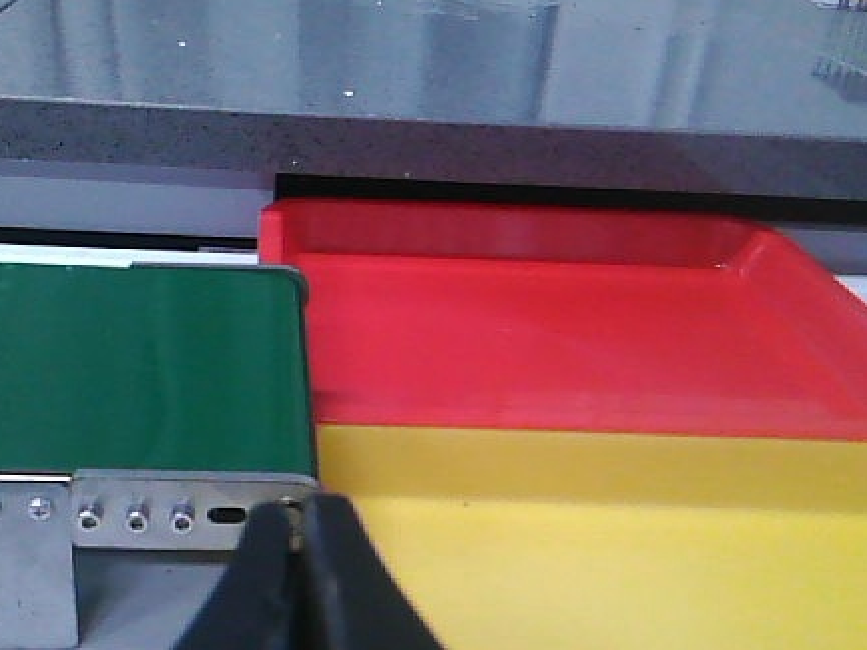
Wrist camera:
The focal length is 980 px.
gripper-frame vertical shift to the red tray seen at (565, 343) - down 13.5 cm
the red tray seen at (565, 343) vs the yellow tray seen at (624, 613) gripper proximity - the yellow tray
